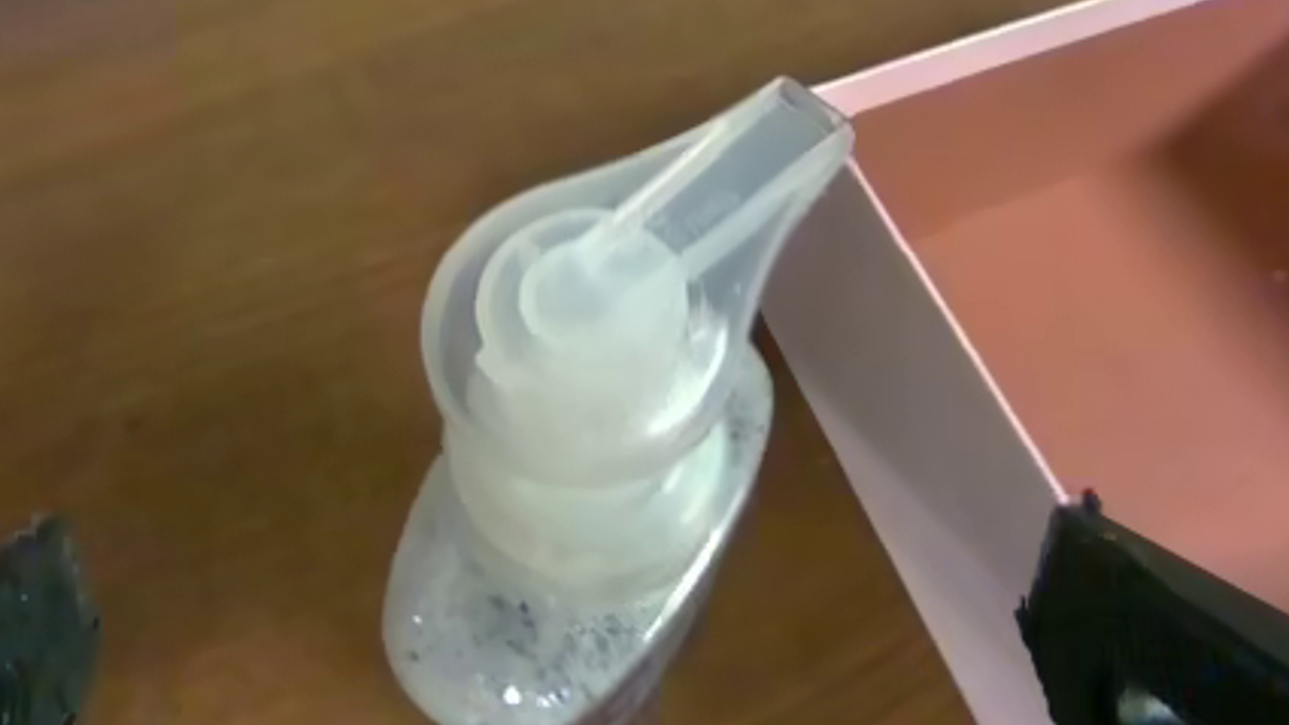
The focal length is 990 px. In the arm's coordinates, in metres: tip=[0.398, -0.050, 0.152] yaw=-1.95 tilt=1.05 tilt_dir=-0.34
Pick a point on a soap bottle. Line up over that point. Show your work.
Soap bottle: at (580, 368)
Where the gripper would land: (588, 678)
Offset right in the image ≈ 0.002 m
Offset up in the image ≈ 0.024 m
Image right, in the arm's axes = (cos(yaw), sin(yaw)) = (cos(-1.95), sin(-1.95)) = (-0.370, -0.929)
Image up, in the arm's axes = (-sin(yaw), cos(yaw)) = (0.929, -0.370)
Move = offset right * image right + offset up * image up = 0.002 * (-0.370, -0.929) + 0.024 * (0.929, -0.370) = (0.022, -0.011) m
New position = tip + move = (0.398, -0.050) + (0.022, -0.011) = (0.420, -0.061) m
Length of the move = sqrt(0.022^2 + (-0.011)^2) = 0.025 m
Already lined up (within 0.02 m)? 0.025 >= 0.02, so no
